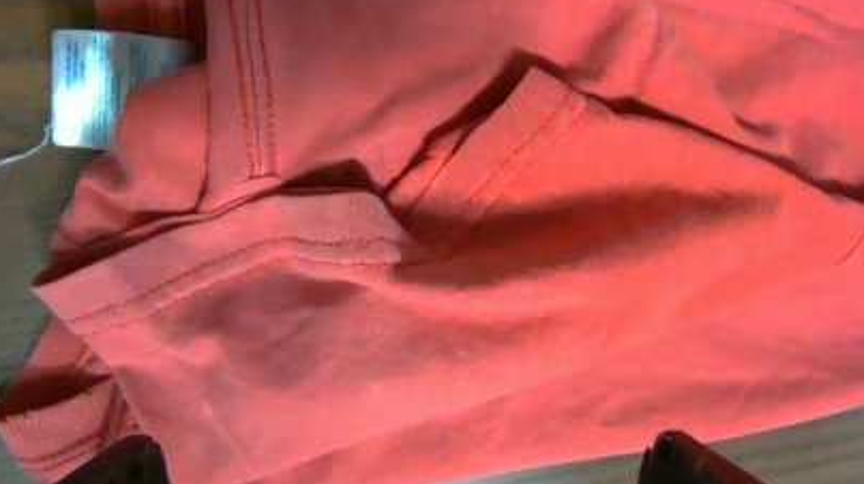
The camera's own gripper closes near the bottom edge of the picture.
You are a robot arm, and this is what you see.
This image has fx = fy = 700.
Moving forward 0.2 meters along where it's aimed, does the hand stay short of the cloth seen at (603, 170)? Write 1 for yes and 0 for no. 0
Distance between end-effector fingertips and the white label? (in m) Answer in a sentence. The white label sits 0.141 meters from the gripper's fingertips.
I'm aiming for the cloth: left or right from here? Answer in a sentence. For alignment with the cloth, the direction of travel is right.
